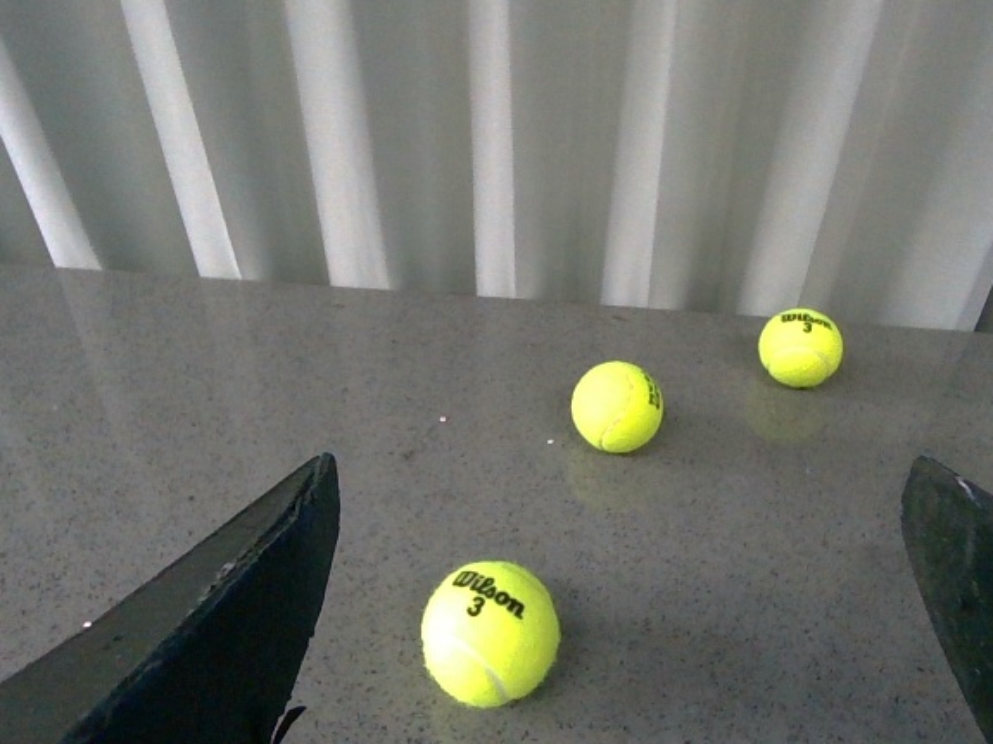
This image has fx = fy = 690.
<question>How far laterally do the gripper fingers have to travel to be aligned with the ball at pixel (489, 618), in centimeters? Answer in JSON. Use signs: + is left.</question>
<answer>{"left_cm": 3.8}</answer>
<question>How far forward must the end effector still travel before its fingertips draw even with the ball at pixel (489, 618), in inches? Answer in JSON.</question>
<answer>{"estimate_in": 5.4}</answer>
